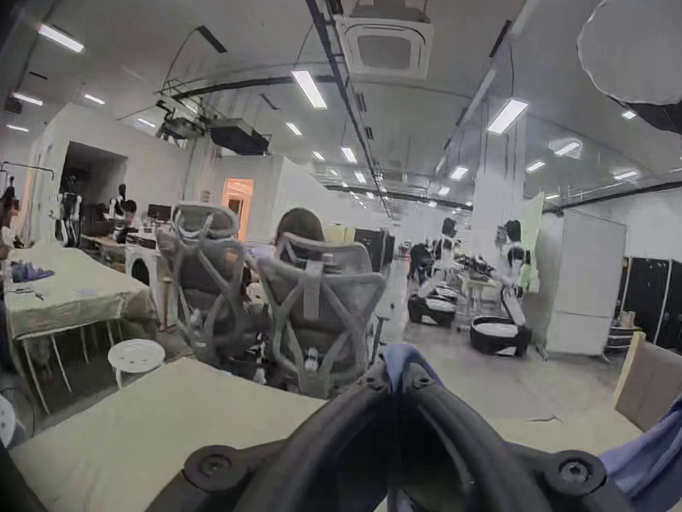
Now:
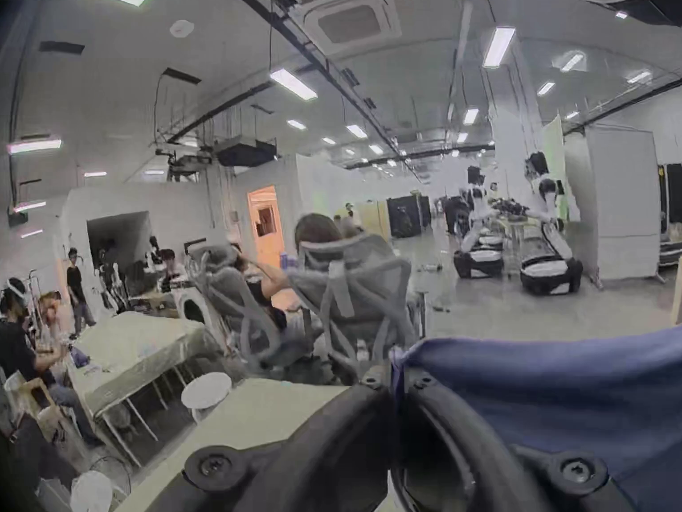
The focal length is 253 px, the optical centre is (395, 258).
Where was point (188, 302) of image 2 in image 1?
[138, 261]
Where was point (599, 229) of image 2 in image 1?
[555, 304]
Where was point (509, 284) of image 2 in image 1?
[457, 337]
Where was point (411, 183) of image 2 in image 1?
[381, 220]
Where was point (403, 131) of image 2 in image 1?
[391, 169]
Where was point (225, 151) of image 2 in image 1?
[220, 129]
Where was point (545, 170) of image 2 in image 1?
[517, 238]
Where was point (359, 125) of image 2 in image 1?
[352, 150]
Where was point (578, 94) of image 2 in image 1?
[564, 179]
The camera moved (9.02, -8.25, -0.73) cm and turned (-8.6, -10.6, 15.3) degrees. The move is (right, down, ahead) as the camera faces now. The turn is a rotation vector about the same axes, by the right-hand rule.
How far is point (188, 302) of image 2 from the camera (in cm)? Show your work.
Match in image 1: (138, 261)
Lens distortion: too large to triangulate
Depth ~ 196.0 cm
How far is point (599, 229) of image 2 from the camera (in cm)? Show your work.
Match in image 1: (555, 304)
Lens distortion: too large to triangulate
Depth ~ 221.2 cm
